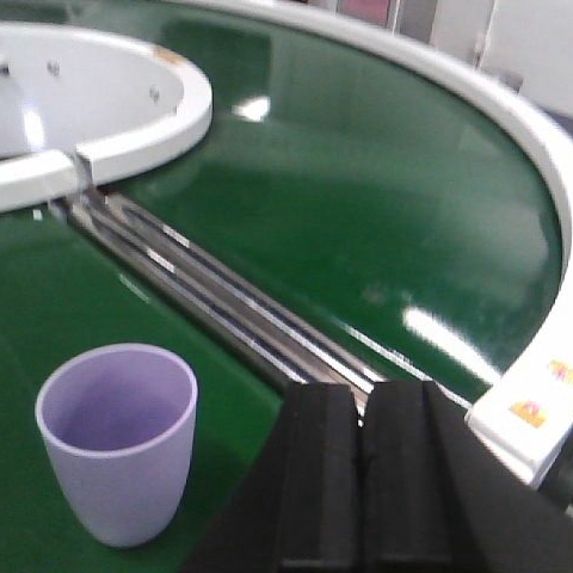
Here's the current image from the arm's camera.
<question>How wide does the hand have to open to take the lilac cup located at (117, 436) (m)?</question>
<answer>0.072 metres</answer>
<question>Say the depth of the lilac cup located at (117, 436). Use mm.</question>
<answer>357 millimetres</answer>
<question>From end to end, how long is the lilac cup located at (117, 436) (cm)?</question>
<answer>11.4 centimetres</answer>
